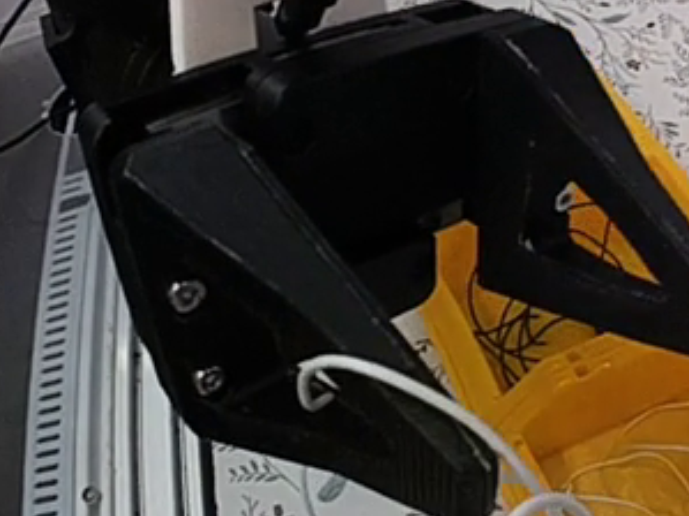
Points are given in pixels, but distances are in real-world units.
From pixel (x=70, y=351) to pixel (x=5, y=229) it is six inches.
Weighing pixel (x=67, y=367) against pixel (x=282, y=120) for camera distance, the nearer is pixel (x=282, y=120).
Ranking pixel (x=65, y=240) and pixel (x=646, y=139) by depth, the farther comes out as pixel (x=65, y=240).
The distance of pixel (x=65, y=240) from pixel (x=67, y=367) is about five inches.
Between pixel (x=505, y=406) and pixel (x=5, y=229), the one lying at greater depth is pixel (x=5, y=229).
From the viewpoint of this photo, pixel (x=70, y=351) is twenty-one inches away.
